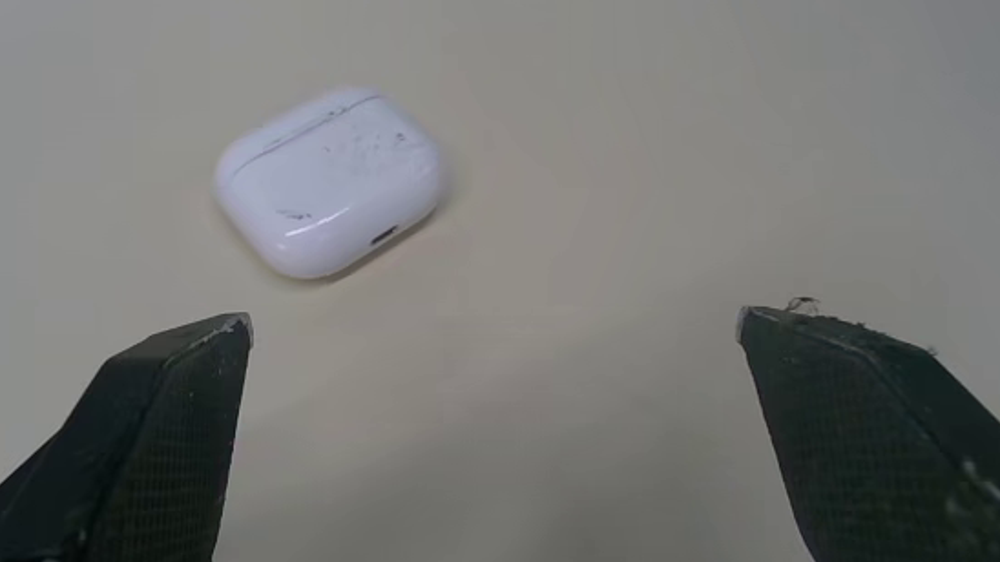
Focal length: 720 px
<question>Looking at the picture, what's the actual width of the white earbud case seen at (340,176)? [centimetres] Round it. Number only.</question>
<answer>5</answer>
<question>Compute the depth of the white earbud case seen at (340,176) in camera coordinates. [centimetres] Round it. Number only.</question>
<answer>16</answer>
